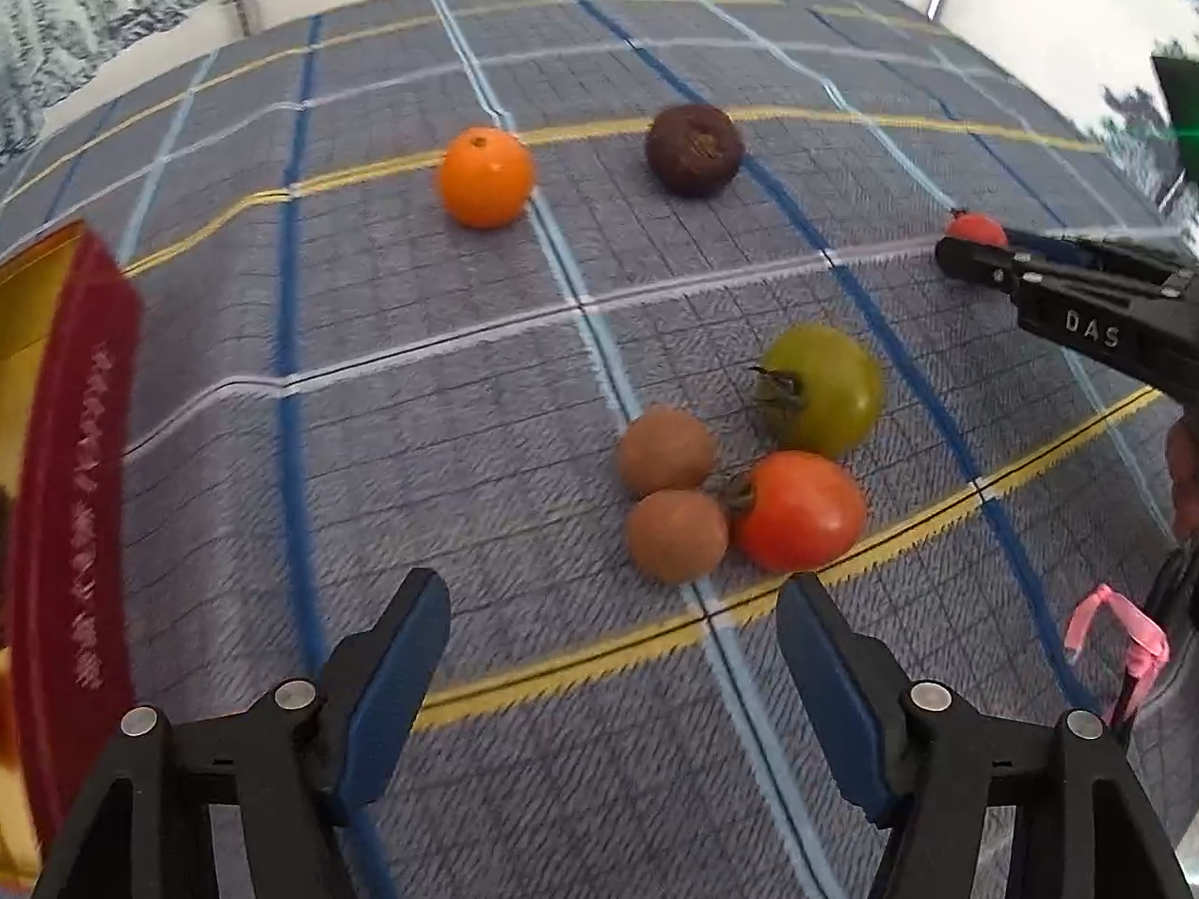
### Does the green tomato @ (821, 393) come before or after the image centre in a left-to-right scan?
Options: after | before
after

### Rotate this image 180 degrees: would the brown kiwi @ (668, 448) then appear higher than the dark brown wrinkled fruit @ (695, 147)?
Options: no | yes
yes

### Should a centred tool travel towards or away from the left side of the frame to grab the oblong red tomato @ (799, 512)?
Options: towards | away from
away from

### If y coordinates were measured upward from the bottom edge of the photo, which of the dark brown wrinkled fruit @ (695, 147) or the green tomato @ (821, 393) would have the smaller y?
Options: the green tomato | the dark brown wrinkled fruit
the green tomato

